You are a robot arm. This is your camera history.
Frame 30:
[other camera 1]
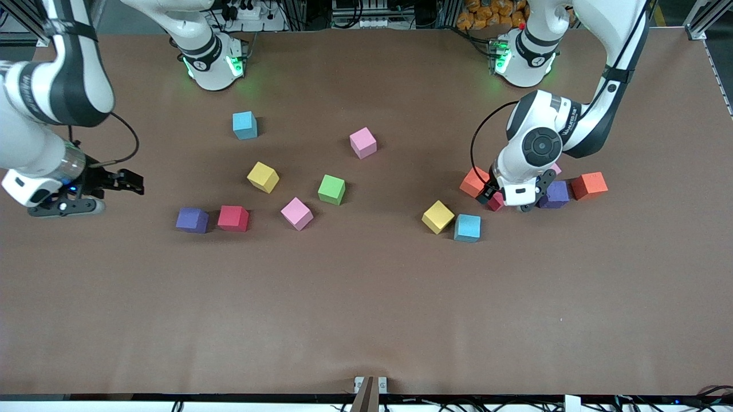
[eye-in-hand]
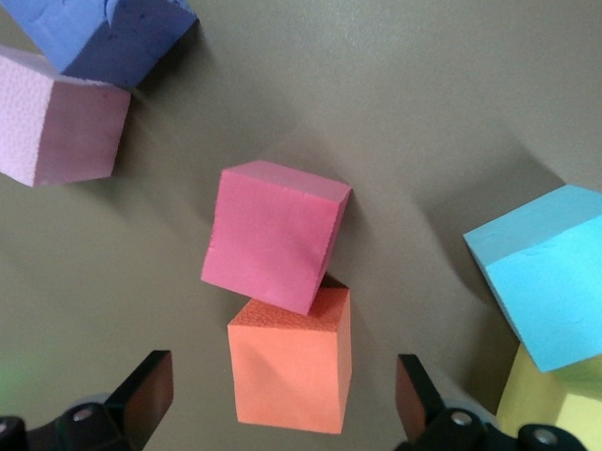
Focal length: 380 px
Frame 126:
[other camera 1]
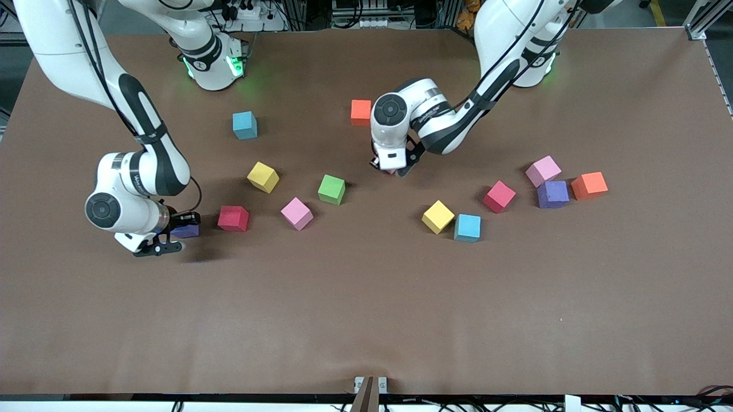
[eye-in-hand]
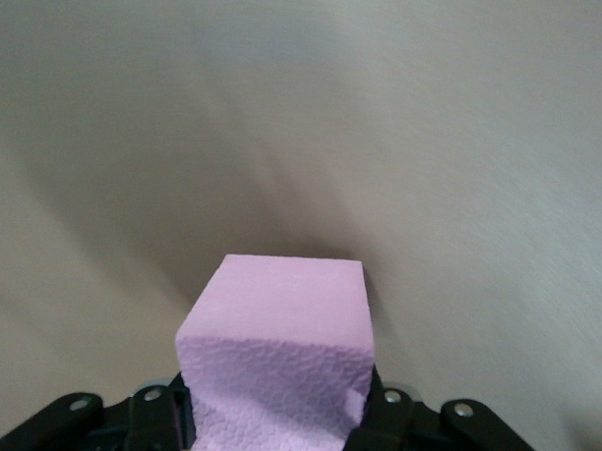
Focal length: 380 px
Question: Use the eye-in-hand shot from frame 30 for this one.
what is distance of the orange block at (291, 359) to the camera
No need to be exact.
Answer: Approx. 20 centimeters

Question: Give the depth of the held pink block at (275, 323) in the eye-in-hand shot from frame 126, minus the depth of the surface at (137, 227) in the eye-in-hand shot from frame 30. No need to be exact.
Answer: -16 centimeters

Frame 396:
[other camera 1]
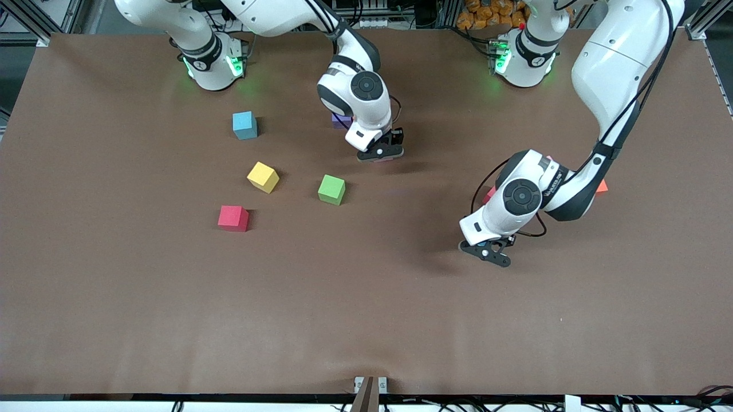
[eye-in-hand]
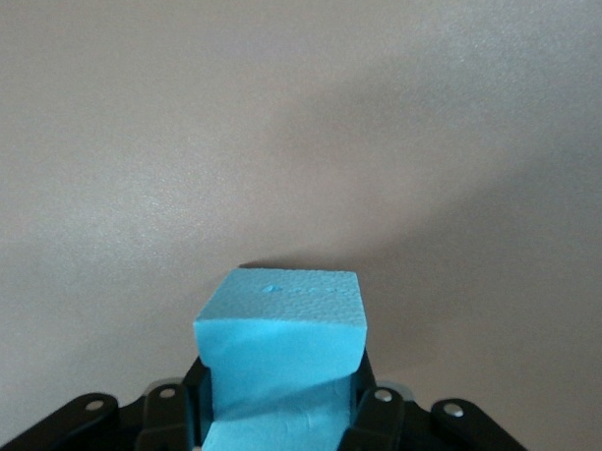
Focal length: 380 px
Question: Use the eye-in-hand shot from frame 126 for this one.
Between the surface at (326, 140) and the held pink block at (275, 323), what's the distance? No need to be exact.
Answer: Approx. 8 centimeters

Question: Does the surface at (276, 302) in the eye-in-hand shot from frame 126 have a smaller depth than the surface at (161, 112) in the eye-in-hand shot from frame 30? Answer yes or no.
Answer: Yes

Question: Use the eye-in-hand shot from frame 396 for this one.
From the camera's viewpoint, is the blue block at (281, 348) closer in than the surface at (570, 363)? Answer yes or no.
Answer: Yes

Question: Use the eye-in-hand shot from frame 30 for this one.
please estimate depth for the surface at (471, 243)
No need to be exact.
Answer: Approx. 20 centimeters

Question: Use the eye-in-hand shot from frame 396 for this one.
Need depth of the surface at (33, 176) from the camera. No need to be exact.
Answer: Approx. 19 centimeters

